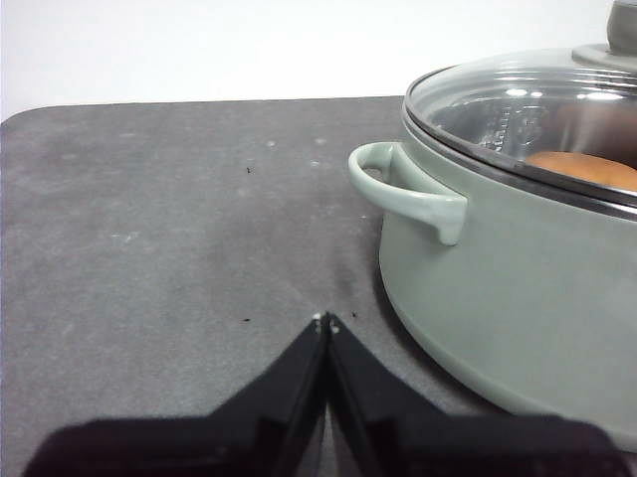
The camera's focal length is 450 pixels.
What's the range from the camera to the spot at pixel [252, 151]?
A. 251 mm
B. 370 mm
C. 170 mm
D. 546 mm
D
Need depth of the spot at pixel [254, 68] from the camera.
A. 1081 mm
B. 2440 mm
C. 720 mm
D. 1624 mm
C
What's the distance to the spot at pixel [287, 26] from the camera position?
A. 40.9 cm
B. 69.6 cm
B
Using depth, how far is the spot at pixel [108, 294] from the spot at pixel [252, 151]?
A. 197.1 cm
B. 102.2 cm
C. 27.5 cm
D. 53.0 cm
C
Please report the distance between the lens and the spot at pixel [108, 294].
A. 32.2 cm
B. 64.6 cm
A
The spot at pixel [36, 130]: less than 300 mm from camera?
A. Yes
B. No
B
